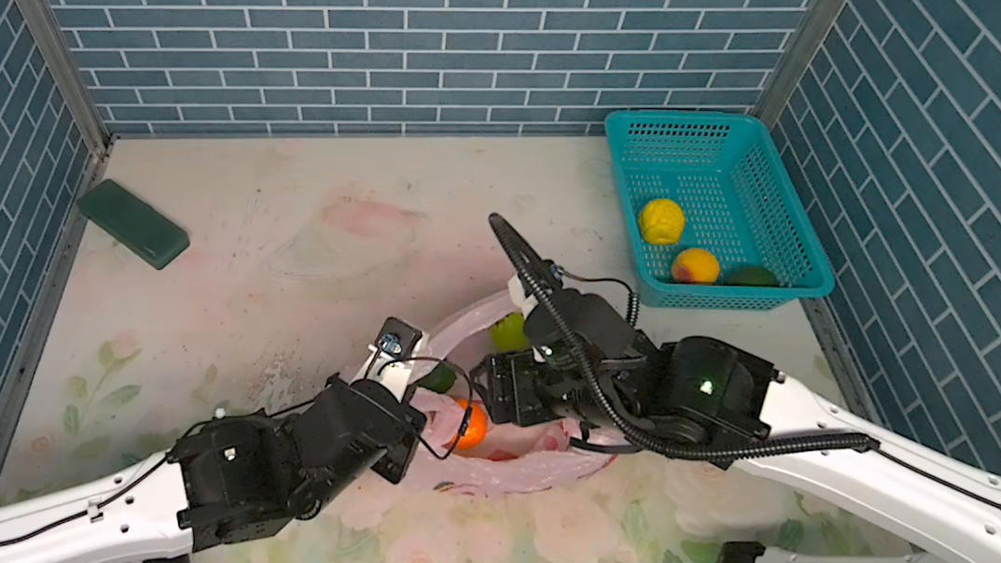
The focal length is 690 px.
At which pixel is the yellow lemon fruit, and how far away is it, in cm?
(662, 219), 105.4 cm
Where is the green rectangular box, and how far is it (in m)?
(154, 237), 1.101 m
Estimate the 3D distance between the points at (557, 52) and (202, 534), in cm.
90.2
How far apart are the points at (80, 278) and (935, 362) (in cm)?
119.4
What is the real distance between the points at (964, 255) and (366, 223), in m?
0.789
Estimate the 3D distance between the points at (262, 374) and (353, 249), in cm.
24.8
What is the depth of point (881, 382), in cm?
95.5
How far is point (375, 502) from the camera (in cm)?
83.9
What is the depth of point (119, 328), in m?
1.005
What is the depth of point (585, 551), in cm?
80.8
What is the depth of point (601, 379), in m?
0.512
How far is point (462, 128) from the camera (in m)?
1.275
